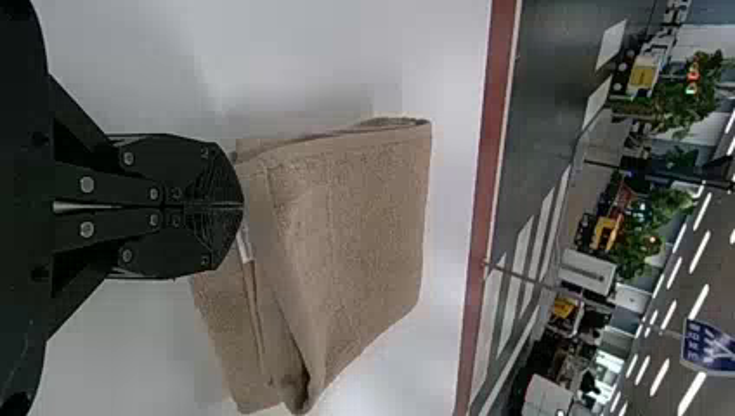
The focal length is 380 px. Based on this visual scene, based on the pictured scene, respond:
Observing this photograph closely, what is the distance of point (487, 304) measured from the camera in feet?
13.97

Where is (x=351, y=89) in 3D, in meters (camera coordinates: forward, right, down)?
(0.304, -0.014, -0.095)

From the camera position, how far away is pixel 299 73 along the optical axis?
0.844 feet

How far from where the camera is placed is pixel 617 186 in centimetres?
1056.7

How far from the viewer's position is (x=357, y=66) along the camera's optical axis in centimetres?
30.2

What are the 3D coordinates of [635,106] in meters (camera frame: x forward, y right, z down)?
(7.273, 5.236, -1.955)

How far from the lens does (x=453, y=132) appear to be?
0.46 meters

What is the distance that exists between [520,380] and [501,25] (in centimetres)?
779.9

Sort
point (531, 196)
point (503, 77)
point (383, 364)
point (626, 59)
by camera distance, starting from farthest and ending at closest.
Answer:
point (626, 59) > point (531, 196) > point (503, 77) > point (383, 364)

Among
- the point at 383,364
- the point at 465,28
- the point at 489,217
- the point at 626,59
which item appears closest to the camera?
the point at 465,28

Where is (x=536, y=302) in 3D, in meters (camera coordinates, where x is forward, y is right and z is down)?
(7.067, 3.191, 1.818)

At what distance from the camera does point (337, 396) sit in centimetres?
43.2

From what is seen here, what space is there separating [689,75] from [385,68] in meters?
10.06

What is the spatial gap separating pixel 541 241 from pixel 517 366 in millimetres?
3063

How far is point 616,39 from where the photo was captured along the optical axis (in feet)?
20.66

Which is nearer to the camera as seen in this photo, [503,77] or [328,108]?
[328,108]

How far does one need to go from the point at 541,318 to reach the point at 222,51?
29.357 feet

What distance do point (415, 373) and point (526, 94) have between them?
3.24 m

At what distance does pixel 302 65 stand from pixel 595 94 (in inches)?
283.60

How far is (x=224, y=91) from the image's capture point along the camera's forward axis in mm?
220

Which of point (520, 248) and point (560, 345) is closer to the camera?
point (520, 248)

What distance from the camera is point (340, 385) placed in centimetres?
43.5

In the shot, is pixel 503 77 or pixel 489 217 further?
pixel 489 217
